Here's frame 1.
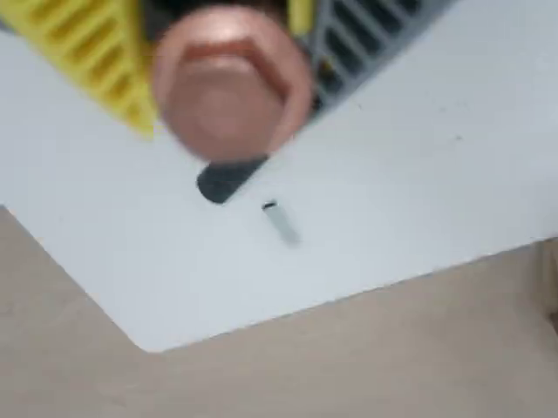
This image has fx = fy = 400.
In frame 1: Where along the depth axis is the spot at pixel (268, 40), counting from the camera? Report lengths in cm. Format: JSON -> {"estimate_cm": 6.9}
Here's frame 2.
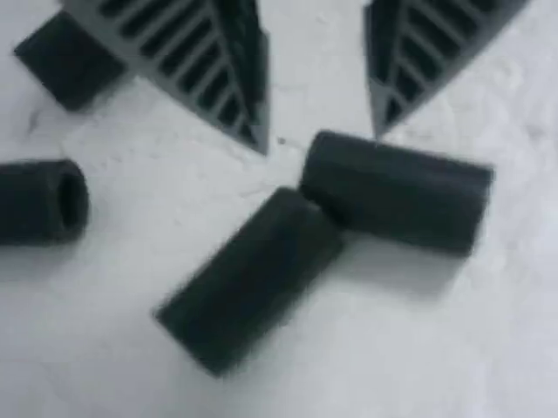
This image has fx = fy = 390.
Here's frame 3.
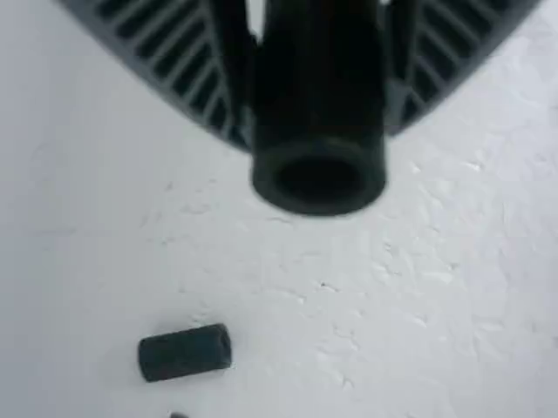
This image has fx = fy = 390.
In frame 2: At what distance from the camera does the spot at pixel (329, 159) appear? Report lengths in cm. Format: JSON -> {"estimate_cm": 15.1}
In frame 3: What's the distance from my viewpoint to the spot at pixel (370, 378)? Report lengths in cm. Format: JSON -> {"estimate_cm": 29.5}
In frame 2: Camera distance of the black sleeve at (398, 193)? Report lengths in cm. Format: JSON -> {"estimate_cm": 15.3}
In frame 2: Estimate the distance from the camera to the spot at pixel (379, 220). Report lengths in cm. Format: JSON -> {"estimate_cm": 15.7}
